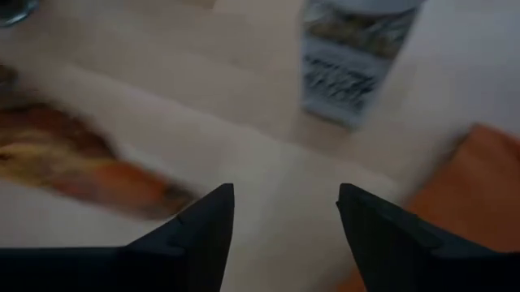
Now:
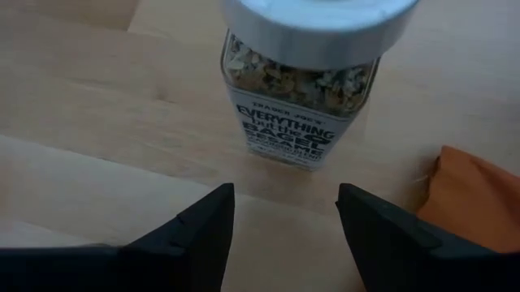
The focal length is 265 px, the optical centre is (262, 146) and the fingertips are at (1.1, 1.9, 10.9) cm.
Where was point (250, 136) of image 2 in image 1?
[308, 90]
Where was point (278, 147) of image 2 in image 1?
[329, 99]
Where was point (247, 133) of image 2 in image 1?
[306, 86]
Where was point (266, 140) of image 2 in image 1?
[321, 92]
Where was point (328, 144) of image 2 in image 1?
[370, 93]
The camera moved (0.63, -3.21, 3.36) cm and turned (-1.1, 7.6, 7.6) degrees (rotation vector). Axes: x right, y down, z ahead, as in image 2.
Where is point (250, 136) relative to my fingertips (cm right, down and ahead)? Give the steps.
Same point in image 1: (308, 90)
Lens distortion: small
With the camera's turn undone = (308, 90) rotated by (1.1, -7.6, -7.6) degrees = (265, 82)
Disparity in y = 82 - 136 = -54 px
Pixels from centre = 82 - 146 = -64 px
Depth = (focal length * move down - pixels from centre * move ahead) / disparity = (265 * (-3.21) - (-64) * 3.36) / (-54) = (-850.65 - (-215.04)) / (-54) = -635.61 / (-54) = 11.8 cm
Right of the camera = (x - centre x) * depth / focal length = (250 - 262) * 11.8 / 265 = -0.5 cm
Down from the camera = (y - centre y) * depth / focal length = (136 - 146) * 11.8 / 265 = -0.4 cm
Offset = (right, down, depth) - fingertips = (-0.5, -0.4, 11.8) - (1.1, 1.9, 10.9) = (-1.6, -2.3, 0.9) cm
Between the fingers? no
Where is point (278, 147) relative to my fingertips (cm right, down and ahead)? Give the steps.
Same point in image 1: (329, 99)
Lens distortion: small
With the camera's turn undone = (329, 99) rotated by (1.1, -7.6, -7.6) degrees = (286, 89)
Disparity in y = 89 - 147 = -58 px
Pixels from centre = 89 - 146 = -57 px
Depth = (focal length * move down - pixels from centre * move ahead) / disparity = (265 * (-3.21) - (-57) * 3.36) / (-58) = (-850.65 - (-191.52)) / (-58) = -659.13 / (-58) = 11.4 cm
Right of the camera = (x - centre x) * depth / focal length = (278 - 262) * 11.4 / 265 = 0.7 cm
Down from the camera = (y - centre y) * depth / focal length = (147 - 146) * 11.4 / 265 = 0.0 cm
Offset = (right, down, depth) - fingertips = (0.7, 0.0, 11.4) - (1.1, 1.9, 10.9) = (-0.4, -1.9, 0.5) cm
Between the fingers? maybe
